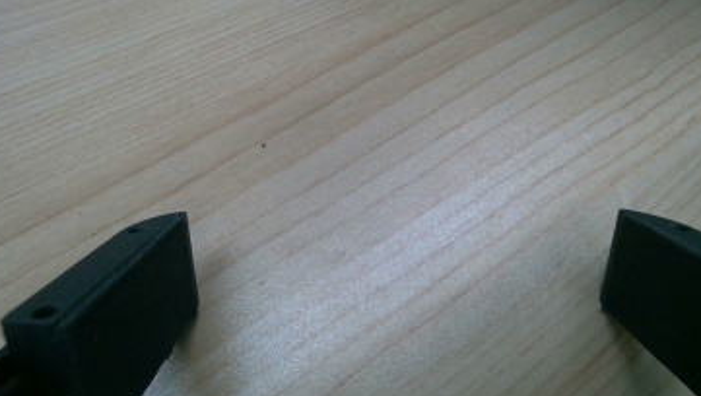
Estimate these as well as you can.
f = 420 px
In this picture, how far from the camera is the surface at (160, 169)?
About 0.114 m from the camera.
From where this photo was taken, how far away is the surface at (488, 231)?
Roughly 0.104 m from the viewpoint.
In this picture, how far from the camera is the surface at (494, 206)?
0.107 m, roughly.
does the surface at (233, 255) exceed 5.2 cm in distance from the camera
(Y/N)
Y
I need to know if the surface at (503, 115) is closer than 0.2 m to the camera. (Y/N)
Y
